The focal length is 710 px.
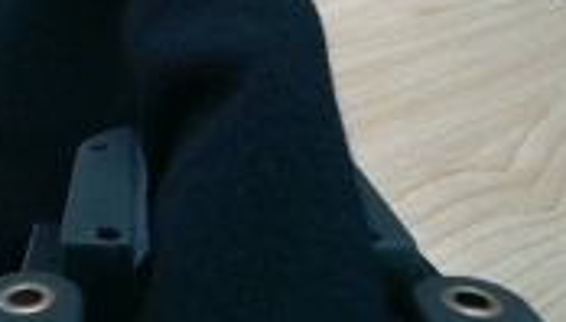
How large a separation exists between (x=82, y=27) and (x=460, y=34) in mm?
323

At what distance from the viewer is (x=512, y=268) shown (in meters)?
0.287

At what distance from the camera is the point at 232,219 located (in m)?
0.075

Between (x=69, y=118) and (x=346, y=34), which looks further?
(x=346, y=34)

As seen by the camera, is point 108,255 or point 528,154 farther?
point 528,154

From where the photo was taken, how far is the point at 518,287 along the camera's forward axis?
11.04 inches

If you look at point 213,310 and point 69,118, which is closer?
point 213,310

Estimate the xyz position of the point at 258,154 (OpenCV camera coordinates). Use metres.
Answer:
(-0.003, -0.001, 0.080)

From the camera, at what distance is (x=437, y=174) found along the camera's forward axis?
316 mm

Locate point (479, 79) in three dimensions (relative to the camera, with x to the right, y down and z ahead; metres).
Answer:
(0.096, -0.041, 0.381)

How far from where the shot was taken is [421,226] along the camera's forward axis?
0.952ft

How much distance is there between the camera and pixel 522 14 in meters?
0.445

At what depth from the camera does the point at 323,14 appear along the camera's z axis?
1.293 feet

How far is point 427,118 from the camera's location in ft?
1.127

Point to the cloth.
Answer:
[108,1]
